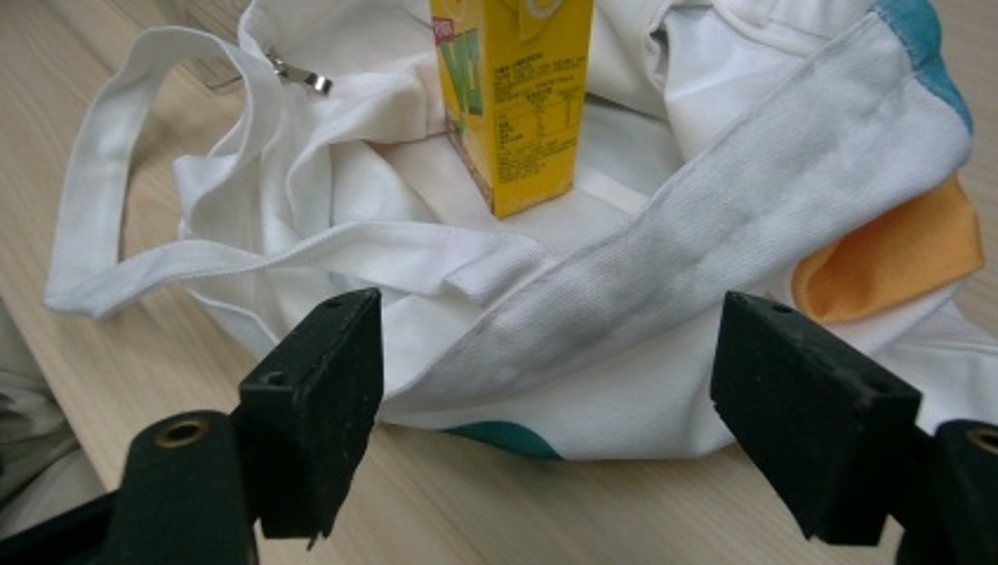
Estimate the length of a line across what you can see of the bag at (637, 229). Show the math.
Actual size ~ 35.6 cm
Edges: (60, 229), (975, 229)
Size in the image = 975 - 60 = 915 px
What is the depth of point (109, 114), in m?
0.264
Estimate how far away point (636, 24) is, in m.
0.232
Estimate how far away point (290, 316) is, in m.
0.188
